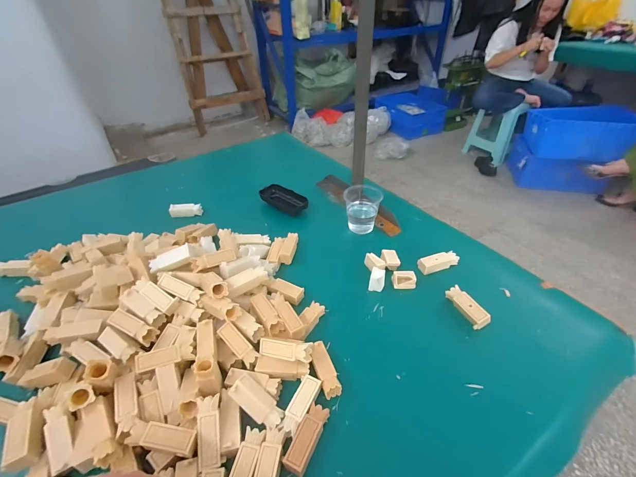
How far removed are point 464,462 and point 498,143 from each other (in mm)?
2442

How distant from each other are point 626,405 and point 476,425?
1121mm

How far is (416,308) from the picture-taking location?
0.443m

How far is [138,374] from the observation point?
341 millimetres

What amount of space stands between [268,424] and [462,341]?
0.259 m

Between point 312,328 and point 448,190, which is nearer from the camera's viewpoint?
point 312,328

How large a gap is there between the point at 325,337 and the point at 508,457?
223 millimetres

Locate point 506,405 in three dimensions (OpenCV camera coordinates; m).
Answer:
(0.204, 0.182, 0.337)

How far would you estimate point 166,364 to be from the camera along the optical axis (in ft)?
1.119

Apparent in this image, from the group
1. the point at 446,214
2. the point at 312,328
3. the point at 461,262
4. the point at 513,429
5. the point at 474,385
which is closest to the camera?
the point at 513,429

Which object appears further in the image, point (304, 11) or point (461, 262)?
point (304, 11)

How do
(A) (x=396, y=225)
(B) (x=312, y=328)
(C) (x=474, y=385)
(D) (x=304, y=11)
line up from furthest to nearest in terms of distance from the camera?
(D) (x=304, y=11) > (A) (x=396, y=225) > (B) (x=312, y=328) > (C) (x=474, y=385)

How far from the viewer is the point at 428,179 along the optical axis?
2059mm

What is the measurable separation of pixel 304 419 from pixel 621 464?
1.157 m

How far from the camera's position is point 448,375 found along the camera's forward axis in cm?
36.5

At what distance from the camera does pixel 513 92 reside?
2048 mm

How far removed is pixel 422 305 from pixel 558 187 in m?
2.037

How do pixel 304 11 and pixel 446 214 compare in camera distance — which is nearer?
pixel 446 214

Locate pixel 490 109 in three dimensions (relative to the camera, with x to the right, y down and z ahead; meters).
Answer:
(1.216, -0.911, 2.184)

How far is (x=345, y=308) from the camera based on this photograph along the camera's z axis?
0.458 meters

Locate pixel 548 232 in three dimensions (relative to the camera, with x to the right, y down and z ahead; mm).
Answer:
(1247, -32, 1679)

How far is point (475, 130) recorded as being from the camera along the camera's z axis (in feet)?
7.716

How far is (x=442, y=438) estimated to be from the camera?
318 mm
